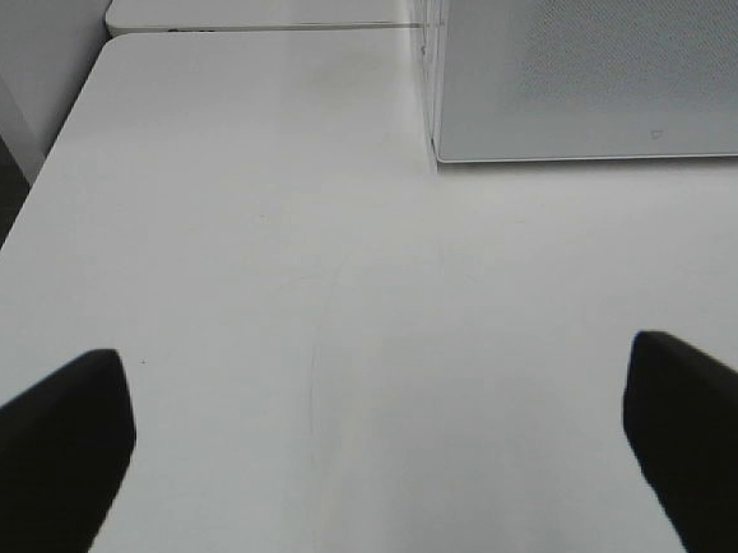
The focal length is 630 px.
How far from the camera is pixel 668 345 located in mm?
108

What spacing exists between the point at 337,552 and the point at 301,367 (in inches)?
4.68

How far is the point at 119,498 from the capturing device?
0.370m

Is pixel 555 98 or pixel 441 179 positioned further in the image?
pixel 441 179

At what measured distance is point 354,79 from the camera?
0.641 metres

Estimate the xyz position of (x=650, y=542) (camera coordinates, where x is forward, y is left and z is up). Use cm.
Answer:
(34.2, -15.1, -14.2)

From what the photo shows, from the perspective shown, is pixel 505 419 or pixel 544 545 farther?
pixel 505 419

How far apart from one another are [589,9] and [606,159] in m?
0.156

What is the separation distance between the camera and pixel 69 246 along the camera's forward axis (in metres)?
0.504

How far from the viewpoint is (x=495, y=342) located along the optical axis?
42.7 centimetres

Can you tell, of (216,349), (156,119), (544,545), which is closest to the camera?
(544,545)

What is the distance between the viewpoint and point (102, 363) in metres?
0.114

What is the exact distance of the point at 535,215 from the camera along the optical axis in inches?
19.74

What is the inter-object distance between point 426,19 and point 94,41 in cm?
39.7

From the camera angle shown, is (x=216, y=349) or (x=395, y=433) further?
(x=216, y=349)

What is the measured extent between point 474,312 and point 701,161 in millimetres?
260

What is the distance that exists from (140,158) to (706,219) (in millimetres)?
481

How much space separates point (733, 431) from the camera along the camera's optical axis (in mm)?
89

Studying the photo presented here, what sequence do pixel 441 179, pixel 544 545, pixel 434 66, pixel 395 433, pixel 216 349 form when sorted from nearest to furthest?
pixel 544 545 → pixel 395 433 → pixel 216 349 → pixel 434 66 → pixel 441 179

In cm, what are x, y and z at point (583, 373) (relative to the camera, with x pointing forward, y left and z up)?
(40.8, -13.8, -6.3)

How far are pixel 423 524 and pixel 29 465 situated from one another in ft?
0.959

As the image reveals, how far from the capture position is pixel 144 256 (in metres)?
0.493

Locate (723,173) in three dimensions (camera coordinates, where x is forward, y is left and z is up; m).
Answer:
(0.522, -0.296, 0.086)
